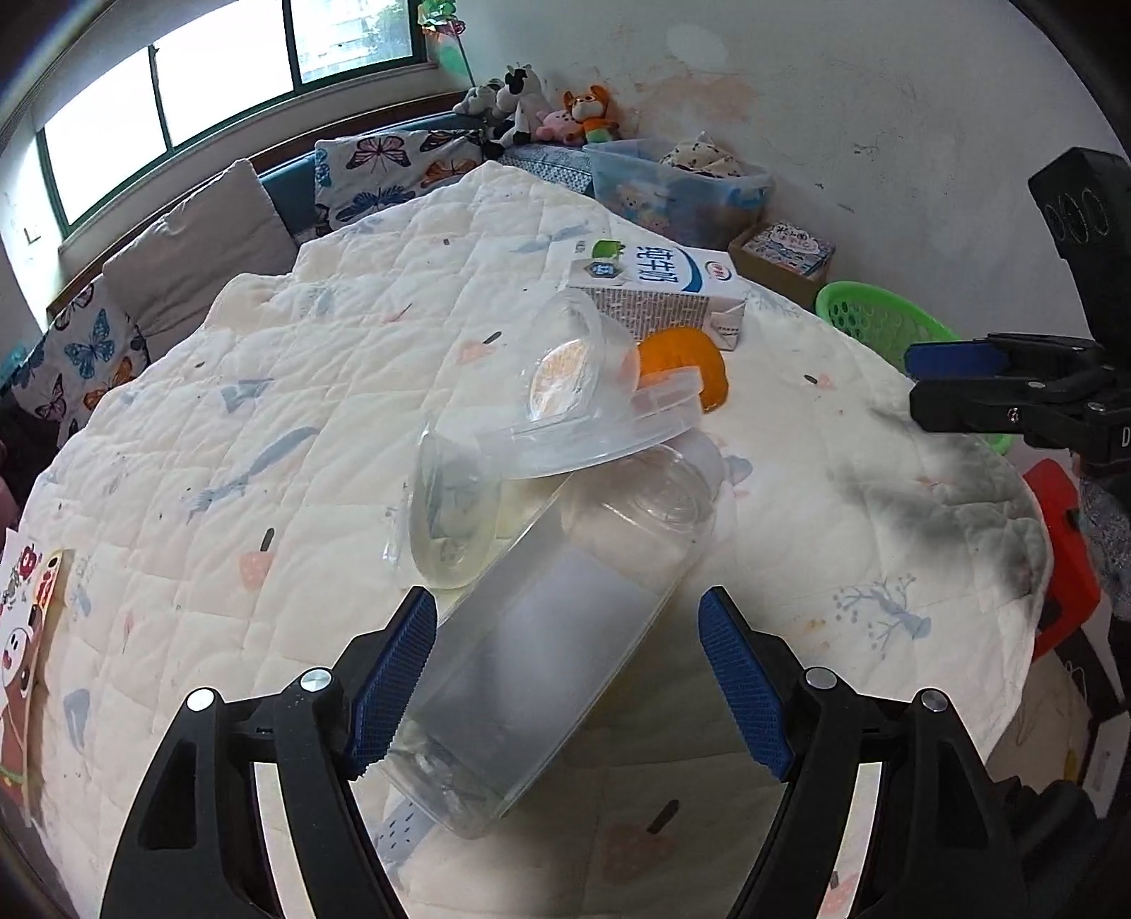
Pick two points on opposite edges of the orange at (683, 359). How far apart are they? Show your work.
Actual size ≈ 5.2 cm
Edge pixels: (645, 338), (728, 385)
Apparent size = √((728 - 645)² + (385 - 338)²) = 95 px
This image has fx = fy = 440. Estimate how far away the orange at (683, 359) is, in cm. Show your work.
Distance from the camera = focal length · actual size / apparent size = 440 · 5.2 / 95 = 24.1 cm
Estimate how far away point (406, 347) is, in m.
0.267
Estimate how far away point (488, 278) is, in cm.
31.7
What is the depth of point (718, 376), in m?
0.220
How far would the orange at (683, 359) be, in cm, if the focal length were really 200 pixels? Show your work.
Distance from the camera = focal length · actual size / apparent size = 200 · 5.2 / 95 = 10.9 cm
